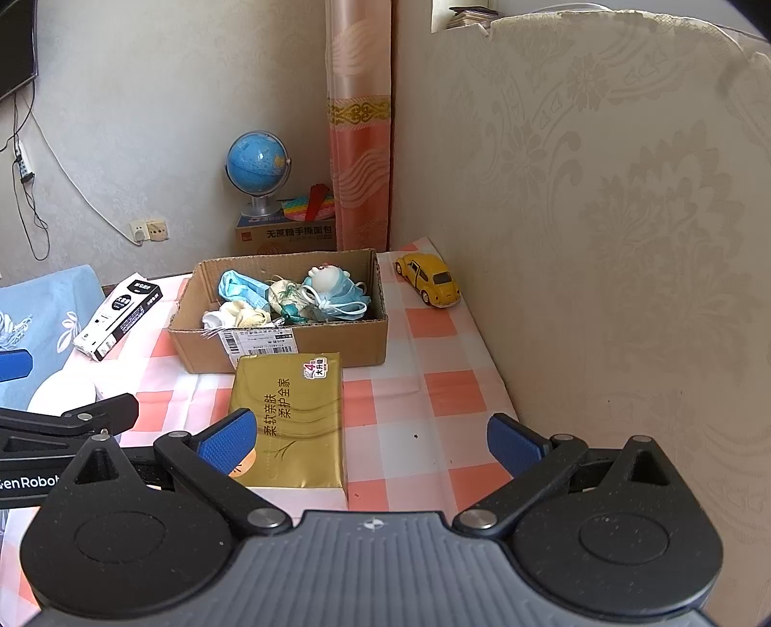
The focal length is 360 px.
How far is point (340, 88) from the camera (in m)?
0.68
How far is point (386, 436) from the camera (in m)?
0.32
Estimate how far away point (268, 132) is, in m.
0.98
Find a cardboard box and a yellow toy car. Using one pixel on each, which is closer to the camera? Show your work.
Cardboard box: at (360, 342), depth ≈ 35.7 cm
Yellow toy car: at (427, 273), depth ≈ 46.0 cm
Depths: 35.7 < 46.0
Closer: cardboard box
